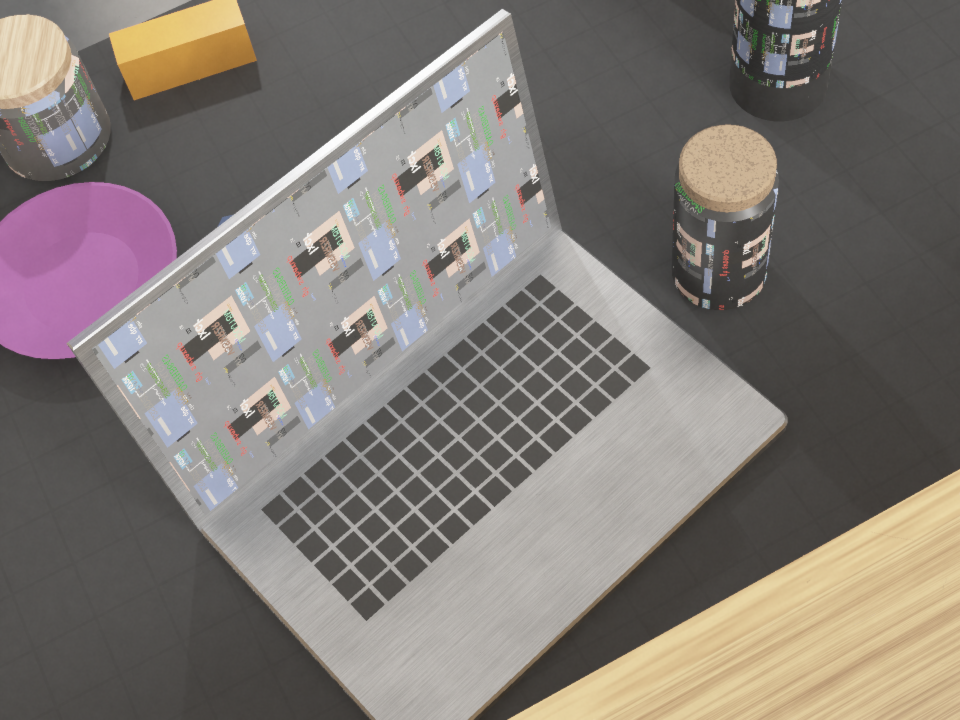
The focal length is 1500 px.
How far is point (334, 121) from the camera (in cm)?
119.9
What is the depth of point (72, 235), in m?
1.163
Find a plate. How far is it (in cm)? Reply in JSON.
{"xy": [75, 262], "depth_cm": 115.0}
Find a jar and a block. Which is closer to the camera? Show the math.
Jar: pixel (723, 216), depth ≈ 97.7 cm
Block: pixel (182, 47), depth ≈ 119.9 cm
Comparison: 97.7 < 119.9
Closer: jar
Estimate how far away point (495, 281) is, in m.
1.095
